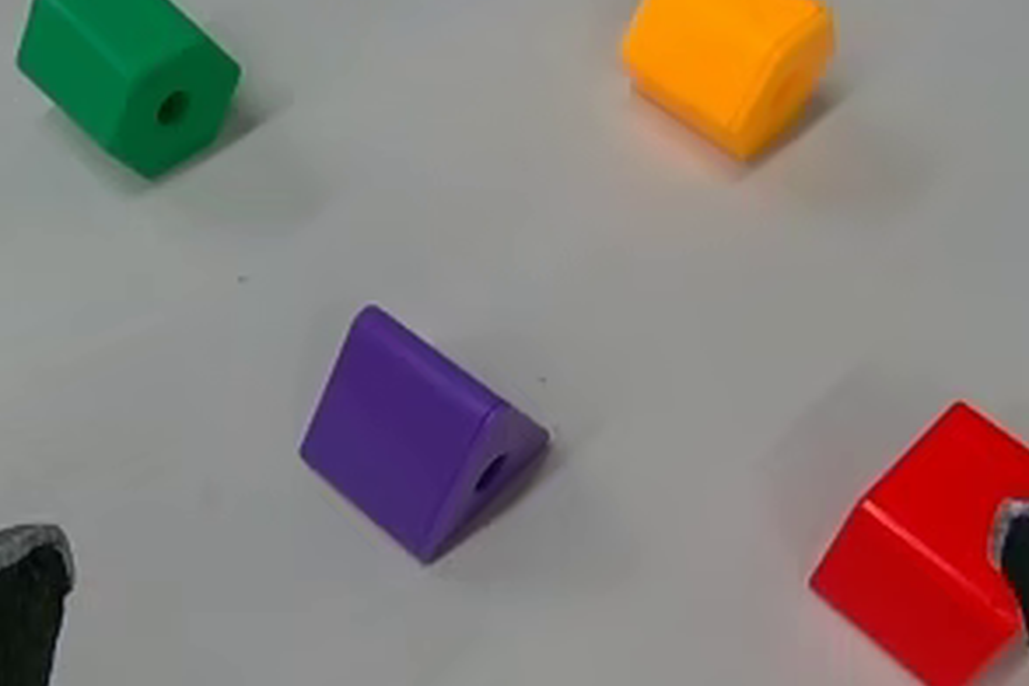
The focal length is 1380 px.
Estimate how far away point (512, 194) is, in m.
0.26
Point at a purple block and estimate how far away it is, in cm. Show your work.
Pixel: (418, 442)
Endpoints: (330, 383), (494, 503)
Apparent size = √((494 - 330)² + (503 - 383)²) = 203 px
True size ≈ 3.3 cm
Distance = focal length · true size / apparent size = 1380 · 3.3 / 203 = 22.4 cm
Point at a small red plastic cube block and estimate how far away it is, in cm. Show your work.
Pixel: (908, 572)
Endpoints: (882, 646), (1023, 446)
Apparent size = √((1023 - 882)² + (646 - 446)²) = 245 px
True size ≈ 3.7 cm
Distance = focal length · true size / apparent size = 1380 · 3.7 / 245 = 20.8 cm
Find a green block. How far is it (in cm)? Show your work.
Pixel: (131, 68)
Endpoints: (74, 121), (177, 8)
Apparent size = √((177 - 74)² + (121 - 8)²) = 153 px
True size ≈ 2.8 cm
Distance = focal length · true size / apparent size = 1380 · 2.8 / 153 = 25.3 cm
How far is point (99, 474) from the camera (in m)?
0.23
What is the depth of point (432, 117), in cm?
27.3
